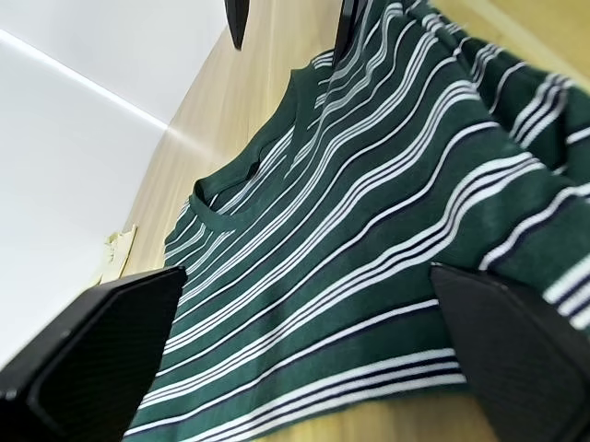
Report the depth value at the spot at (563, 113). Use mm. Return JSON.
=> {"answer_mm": 88}
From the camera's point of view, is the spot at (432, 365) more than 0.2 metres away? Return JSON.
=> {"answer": false}
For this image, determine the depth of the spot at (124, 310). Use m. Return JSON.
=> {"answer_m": 0.065}
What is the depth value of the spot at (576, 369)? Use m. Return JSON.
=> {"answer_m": 0.045}
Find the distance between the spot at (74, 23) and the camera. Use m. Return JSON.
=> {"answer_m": 0.676}
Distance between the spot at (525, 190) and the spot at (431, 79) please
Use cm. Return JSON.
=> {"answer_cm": 7.8}
